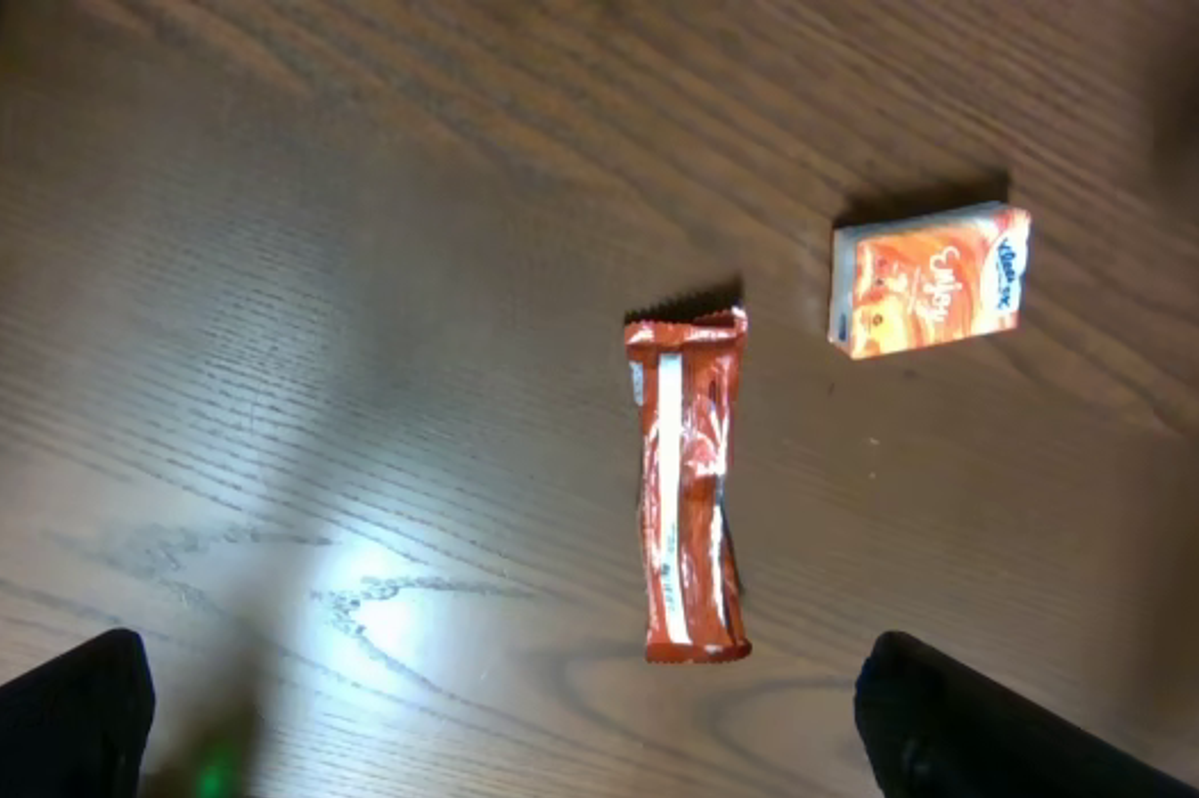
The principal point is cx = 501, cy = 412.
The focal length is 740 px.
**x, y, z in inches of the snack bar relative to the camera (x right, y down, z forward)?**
[3.4, 1.5, 13.3]

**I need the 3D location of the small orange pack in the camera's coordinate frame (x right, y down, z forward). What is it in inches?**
[6.8, -2.1, 11.7]

